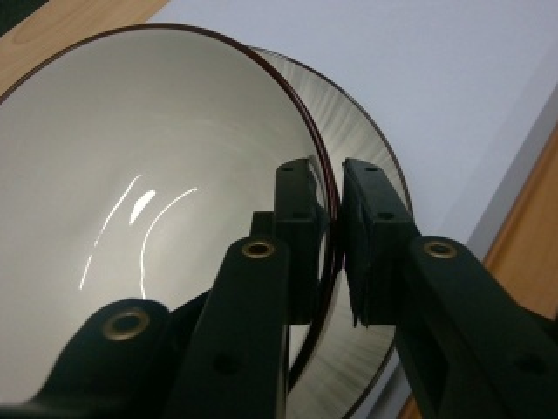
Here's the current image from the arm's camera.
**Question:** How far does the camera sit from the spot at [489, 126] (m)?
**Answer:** Maybe 0.186 meters.

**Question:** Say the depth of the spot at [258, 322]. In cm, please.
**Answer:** Approximately 5.9 centimeters.

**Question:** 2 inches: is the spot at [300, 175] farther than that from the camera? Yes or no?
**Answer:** yes

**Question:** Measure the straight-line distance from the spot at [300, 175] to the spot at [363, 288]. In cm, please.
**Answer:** Somewhere around 3.5 centimeters.

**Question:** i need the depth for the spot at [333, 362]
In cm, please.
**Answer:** Roughly 12.6 centimeters from the viewpoint.

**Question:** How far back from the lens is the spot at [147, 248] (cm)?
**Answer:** Close to 17.0 centimeters.

